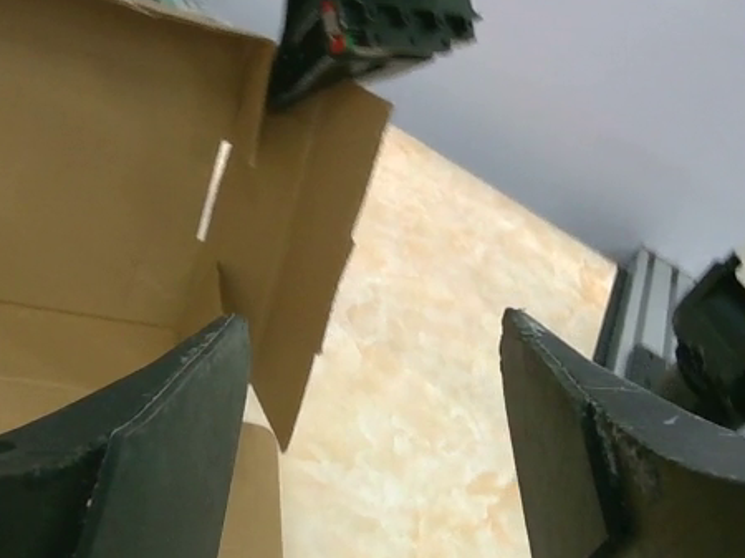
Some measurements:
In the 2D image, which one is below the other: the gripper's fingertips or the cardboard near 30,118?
The gripper's fingertips.
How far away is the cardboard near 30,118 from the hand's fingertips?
Approximately 9.7 inches.
